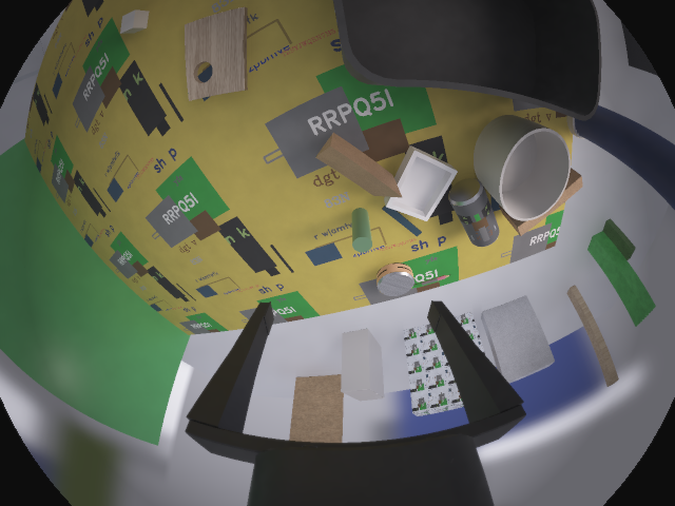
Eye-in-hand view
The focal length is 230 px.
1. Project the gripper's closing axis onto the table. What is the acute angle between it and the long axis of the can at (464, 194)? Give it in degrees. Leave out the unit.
47
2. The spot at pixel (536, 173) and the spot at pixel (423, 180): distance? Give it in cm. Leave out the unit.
24.5
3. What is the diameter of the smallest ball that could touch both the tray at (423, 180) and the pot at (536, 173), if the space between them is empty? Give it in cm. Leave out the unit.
4.2
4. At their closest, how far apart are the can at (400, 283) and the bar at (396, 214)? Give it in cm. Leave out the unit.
7.6
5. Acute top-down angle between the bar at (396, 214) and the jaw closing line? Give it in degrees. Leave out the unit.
37
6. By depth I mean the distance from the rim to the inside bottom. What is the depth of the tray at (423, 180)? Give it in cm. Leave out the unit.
1.9
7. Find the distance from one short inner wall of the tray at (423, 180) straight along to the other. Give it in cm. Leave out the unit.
9.2
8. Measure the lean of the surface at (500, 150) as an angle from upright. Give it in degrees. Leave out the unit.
0
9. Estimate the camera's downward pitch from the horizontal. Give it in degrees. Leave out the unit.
48
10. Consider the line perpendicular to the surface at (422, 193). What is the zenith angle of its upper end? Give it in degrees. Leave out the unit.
0
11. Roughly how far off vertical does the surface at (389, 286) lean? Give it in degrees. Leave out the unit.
90
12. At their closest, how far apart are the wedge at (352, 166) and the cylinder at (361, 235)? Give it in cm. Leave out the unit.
3.1
